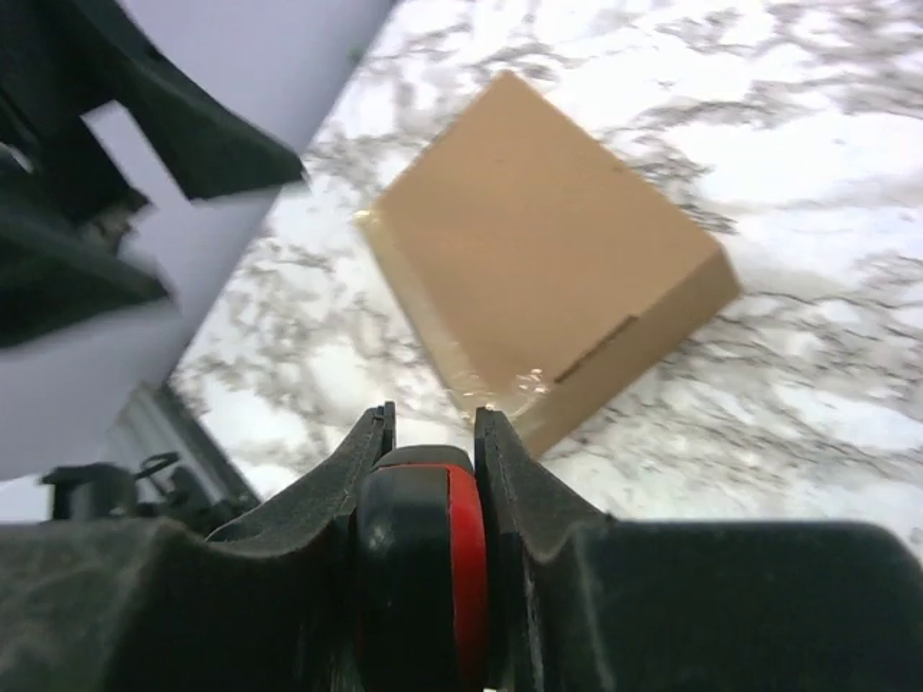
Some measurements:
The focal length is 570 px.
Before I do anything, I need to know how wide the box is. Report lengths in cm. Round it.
roughly 18 cm
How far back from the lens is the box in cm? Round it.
roughly 37 cm
